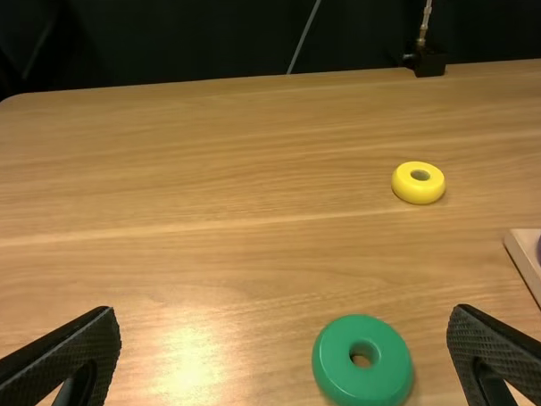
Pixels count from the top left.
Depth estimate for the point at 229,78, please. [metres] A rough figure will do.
About 0.63 metres.
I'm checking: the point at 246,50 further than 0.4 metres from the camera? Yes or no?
Yes.
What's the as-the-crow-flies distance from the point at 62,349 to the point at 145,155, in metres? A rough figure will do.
About 0.37 metres.
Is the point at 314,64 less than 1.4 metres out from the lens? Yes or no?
Yes.
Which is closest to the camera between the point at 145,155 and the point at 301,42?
The point at 145,155.
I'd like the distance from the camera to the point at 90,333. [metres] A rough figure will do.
About 0.07 metres.
